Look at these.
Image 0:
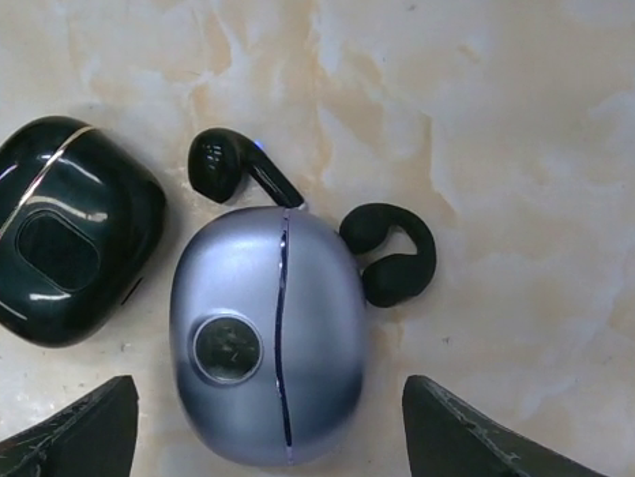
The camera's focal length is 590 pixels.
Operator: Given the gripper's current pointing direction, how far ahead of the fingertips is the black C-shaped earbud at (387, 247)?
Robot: Ignoring sideways offset, the black C-shaped earbud at (387, 247) is ahead of the fingertips along the tool axis by 3.1 centimeters.
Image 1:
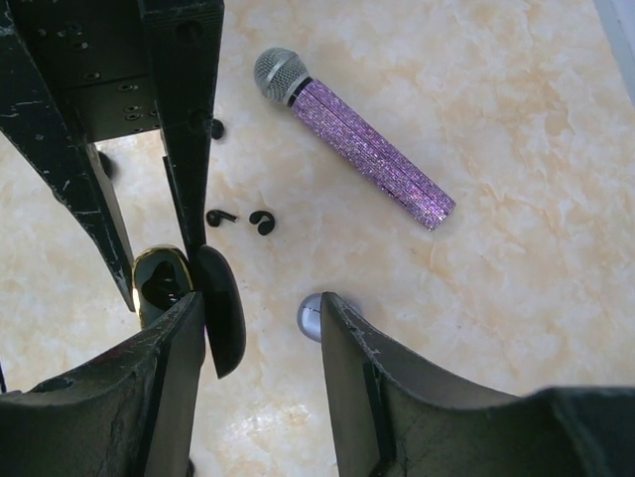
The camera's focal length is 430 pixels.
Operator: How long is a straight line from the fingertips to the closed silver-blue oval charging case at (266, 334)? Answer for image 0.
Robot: The closed silver-blue oval charging case at (266, 334) sits 2.2 centimeters from the gripper's fingertips.
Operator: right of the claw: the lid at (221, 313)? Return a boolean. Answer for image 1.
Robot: False
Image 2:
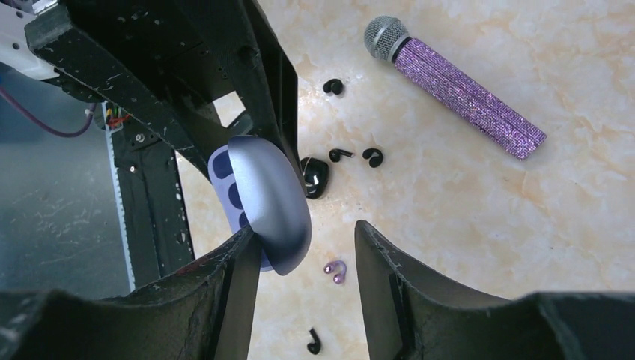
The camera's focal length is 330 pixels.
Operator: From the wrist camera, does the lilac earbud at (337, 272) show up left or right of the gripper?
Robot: Compared with the jaws, the lilac earbud at (337, 272) is off to the right.
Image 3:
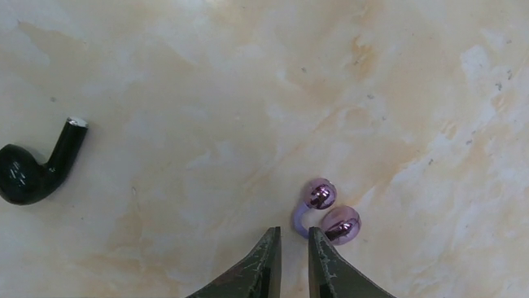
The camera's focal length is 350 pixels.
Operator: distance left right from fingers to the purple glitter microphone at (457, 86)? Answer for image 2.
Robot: The arm's lateral step to align the jaws with the purple glitter microphone at (457, 86) is 15.9 centimeters right.
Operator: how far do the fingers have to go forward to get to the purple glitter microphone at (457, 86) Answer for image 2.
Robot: The gripper's remaining advance to be level with the purple glitter microphone at (457, 86) is 23.1 centimeters.
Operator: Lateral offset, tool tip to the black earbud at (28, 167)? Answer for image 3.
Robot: For the fingers to line up with the black earbud at (28, 167), the hand should shift 7.9 centimeters left.
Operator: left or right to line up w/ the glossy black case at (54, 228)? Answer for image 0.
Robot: The glossy black case at (54, 228) lies to the gripper's left.
